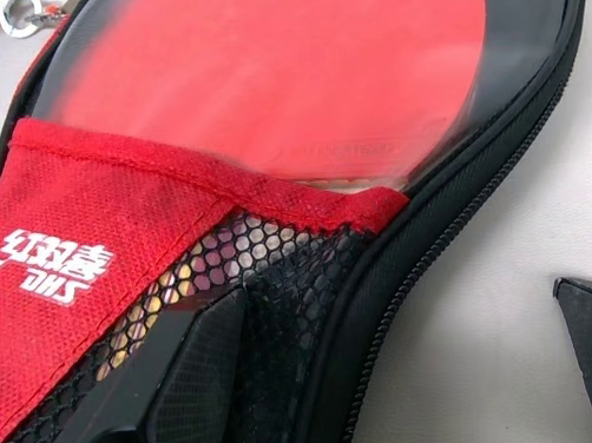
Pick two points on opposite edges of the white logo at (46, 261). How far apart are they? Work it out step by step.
Actual size ≈ 1.5 cm
Opposite edges: (40, 295), (52, 236)
Size in the image = sqrt((52 - 40)^2 + (295 - 236)^2) = 60 px
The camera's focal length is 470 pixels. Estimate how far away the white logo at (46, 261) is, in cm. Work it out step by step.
Depth = focal length * actual size / size in the image = 470 * 1.5 / 60 = 11.8 cm
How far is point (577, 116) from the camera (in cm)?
11.5
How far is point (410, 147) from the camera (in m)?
0.109
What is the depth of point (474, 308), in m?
0.106
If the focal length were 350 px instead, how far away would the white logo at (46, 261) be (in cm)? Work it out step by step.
Depth = focal length * actual size / size in the image = 350 * 1.5 / 60 = 8.8 cm
